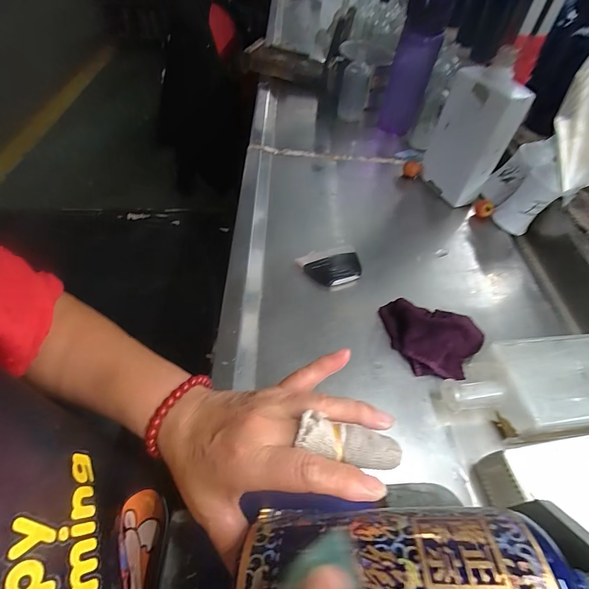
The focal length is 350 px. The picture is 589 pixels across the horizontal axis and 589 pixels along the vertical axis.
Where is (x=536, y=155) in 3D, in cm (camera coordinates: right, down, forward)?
(36.7, -21.0, 53.3)

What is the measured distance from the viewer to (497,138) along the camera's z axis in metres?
0.50

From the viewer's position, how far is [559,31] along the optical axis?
28.22 inches

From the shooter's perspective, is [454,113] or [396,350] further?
[454,113]

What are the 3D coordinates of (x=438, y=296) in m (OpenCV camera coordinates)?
(0.194, 0.003, 0.473)

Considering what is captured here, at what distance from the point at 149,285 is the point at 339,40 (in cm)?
71.9

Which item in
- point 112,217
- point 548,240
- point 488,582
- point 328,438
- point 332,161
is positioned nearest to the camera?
point 488,582

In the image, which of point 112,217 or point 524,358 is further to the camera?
point 112,217

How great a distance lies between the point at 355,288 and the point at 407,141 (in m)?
0.41

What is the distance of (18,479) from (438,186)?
64.4cm

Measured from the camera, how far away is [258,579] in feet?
0.58

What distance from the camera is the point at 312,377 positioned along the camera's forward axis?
0.25 metres

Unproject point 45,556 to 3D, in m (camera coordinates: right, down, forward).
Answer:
(-0.125, 0.132, 0.177)

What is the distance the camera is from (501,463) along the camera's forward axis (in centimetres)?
29.1

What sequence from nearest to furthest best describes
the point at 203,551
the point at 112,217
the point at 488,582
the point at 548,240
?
1. the point at 488,582
2. the point at 203,551
3. the point at 548,240
4. the point at 112,217

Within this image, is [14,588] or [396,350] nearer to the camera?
[14,588]

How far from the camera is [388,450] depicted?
21.6 cm

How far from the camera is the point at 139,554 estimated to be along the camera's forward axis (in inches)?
10.44

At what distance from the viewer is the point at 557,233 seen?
1.689 ft

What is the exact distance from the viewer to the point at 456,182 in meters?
0.57

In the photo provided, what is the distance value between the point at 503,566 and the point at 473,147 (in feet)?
1.74

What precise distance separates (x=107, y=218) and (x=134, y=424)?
101.7 centimetres

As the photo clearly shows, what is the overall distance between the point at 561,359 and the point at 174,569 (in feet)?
1.28
